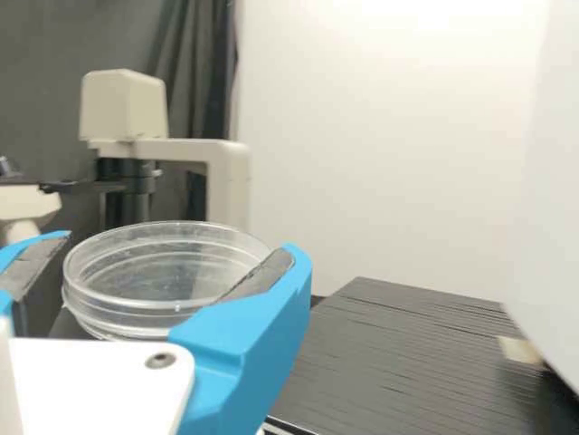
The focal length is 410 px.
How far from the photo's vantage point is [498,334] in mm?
571

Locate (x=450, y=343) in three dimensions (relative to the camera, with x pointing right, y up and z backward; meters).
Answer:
(0.208, -0.162, -0.528)

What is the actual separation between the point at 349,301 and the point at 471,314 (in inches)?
7.64

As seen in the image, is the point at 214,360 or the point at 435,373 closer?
the point at 214,360

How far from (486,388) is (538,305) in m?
0.103

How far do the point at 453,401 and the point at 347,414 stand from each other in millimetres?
109

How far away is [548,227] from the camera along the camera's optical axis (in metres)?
0.424

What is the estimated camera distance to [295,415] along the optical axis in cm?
34.4

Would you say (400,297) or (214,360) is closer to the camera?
(214,360)

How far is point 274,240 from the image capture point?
1317 millimetres

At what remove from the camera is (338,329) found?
0.547 metres

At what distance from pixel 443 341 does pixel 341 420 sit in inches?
9.79

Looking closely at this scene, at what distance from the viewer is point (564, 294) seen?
37.2cm

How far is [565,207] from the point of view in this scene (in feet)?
1.265

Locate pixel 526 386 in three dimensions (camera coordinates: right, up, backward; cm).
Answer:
(24.4, -17.4, -42.0)

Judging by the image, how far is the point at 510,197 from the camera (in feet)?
3.481

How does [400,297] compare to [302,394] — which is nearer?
[302,394]
